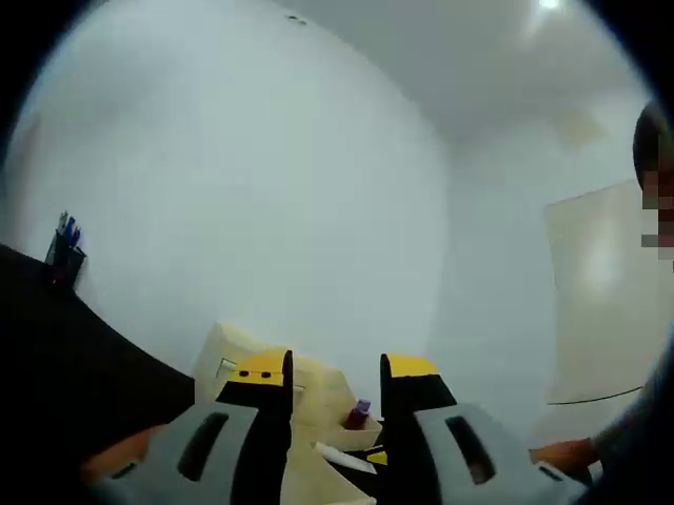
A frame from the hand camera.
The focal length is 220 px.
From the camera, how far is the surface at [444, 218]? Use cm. 105.4 cm.
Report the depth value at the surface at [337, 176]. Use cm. 66.7 cm.
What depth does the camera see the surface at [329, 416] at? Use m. 0.362 m.
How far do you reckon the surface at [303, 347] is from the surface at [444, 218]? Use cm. 92.7 cm.
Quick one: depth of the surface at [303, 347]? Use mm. 511 mm.
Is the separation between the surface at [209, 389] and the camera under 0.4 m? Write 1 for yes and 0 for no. 1
